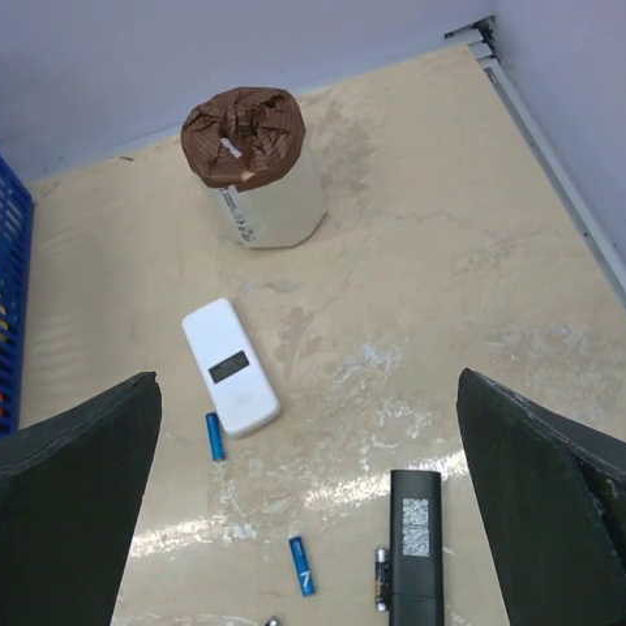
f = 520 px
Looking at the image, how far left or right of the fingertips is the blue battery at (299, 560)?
Left 0.8 cm
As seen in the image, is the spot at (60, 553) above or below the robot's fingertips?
Below
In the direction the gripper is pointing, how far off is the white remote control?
15.5 cm
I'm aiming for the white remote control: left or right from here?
Left
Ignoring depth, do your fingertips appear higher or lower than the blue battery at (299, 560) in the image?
Higher
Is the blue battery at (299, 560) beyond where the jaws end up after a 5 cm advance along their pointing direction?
No
